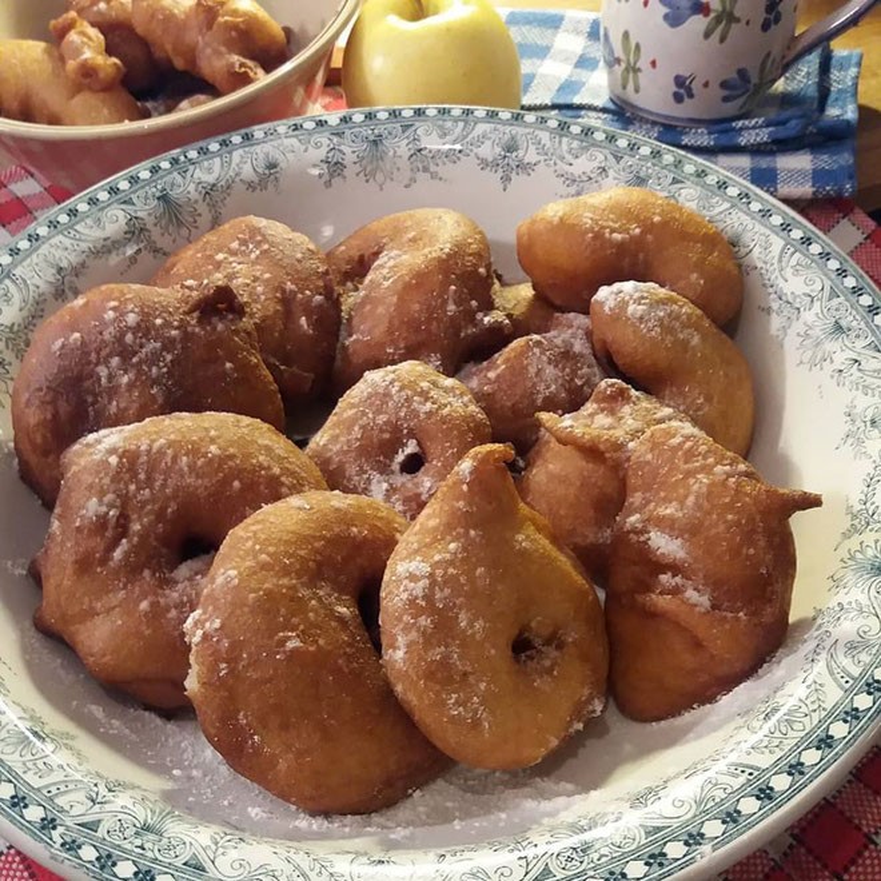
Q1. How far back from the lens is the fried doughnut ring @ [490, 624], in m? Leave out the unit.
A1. 0.472

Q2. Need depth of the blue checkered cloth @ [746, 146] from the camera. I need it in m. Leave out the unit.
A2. 0.715

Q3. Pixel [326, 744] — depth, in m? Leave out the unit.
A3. 0.467

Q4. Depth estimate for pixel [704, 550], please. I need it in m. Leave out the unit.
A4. 0.488

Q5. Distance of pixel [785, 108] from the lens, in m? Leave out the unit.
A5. 0.732

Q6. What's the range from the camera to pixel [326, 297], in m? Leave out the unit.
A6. 0.590

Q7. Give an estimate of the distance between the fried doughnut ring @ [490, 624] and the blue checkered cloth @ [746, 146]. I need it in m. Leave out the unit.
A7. 0.335

